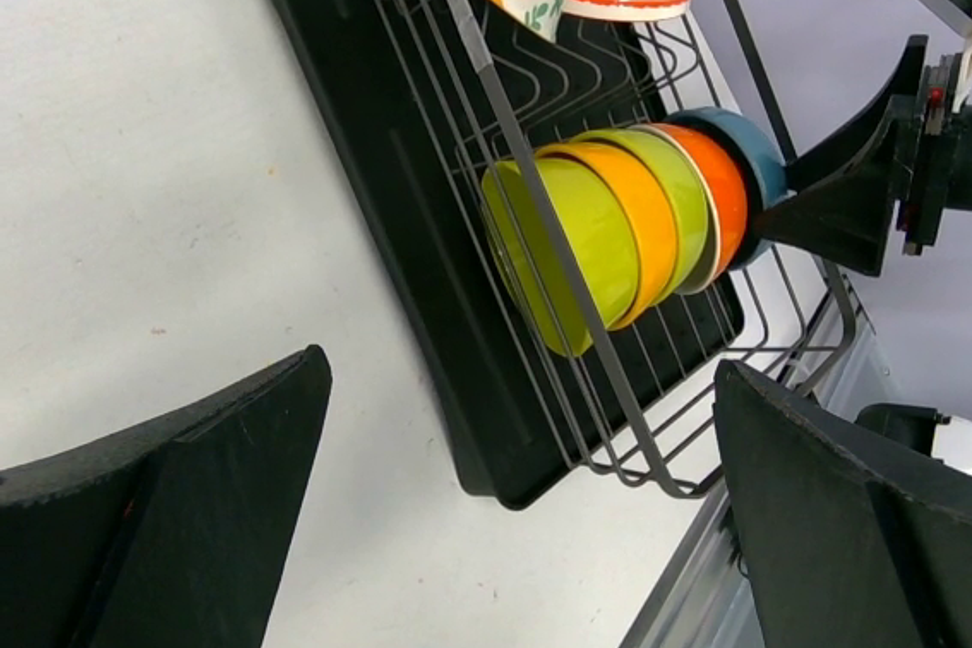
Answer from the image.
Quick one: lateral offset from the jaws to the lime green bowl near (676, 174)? Best guess: 7.6 centimeters right.
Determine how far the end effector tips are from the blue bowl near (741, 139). It measures 32.3 centimeters.
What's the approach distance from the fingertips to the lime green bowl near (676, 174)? 20.8 centimeters from the fingertips.
